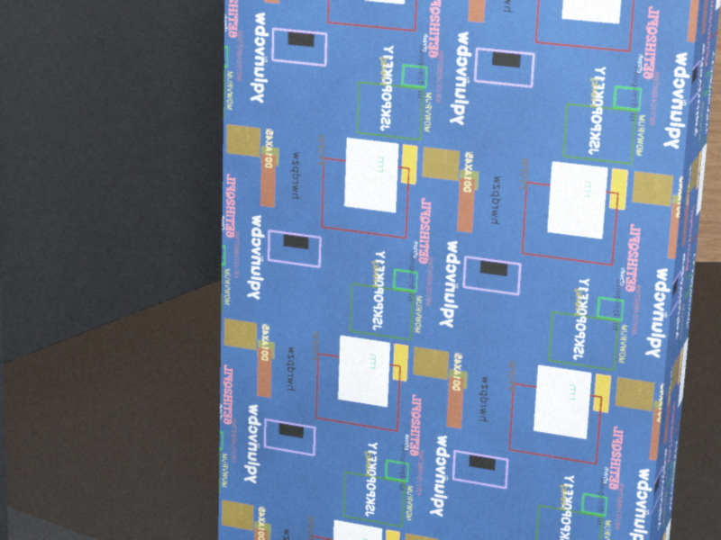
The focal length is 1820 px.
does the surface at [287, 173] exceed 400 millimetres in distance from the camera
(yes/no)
yes
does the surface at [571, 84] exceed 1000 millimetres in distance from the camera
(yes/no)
no
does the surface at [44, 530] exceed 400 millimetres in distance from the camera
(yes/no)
yes
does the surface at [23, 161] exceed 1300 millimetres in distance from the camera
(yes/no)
no
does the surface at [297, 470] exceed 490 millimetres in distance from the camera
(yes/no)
yes
